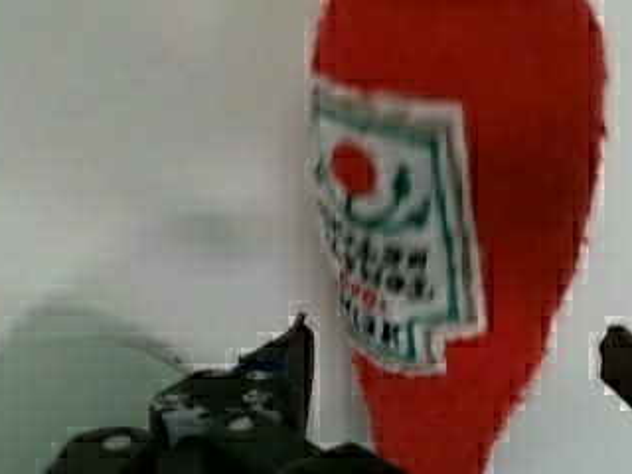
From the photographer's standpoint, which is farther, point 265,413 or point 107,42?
point 107,42

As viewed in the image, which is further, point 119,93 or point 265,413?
point 119,93

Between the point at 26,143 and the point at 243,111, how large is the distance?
0.236 ft

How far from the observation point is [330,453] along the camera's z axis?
0.086 metres

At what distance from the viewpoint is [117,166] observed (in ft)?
0.672

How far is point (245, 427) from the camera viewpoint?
0.330 ft

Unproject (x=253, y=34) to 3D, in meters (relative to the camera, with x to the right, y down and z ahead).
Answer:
(-0.021, -0.069, 0.208)

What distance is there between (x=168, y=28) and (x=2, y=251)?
92 millimetres

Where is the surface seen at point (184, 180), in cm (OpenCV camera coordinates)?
(-4.4, -1.9, 20.5)

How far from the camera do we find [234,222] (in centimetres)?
20.5

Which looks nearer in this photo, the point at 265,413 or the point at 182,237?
the point at 265,413

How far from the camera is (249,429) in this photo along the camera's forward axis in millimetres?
100

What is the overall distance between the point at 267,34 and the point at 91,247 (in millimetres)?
93

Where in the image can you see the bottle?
(461, 216)

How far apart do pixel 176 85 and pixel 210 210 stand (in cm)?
4.3

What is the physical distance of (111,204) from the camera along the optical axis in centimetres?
20.5

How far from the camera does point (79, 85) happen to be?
0.206 meters

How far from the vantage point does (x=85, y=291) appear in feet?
0.667
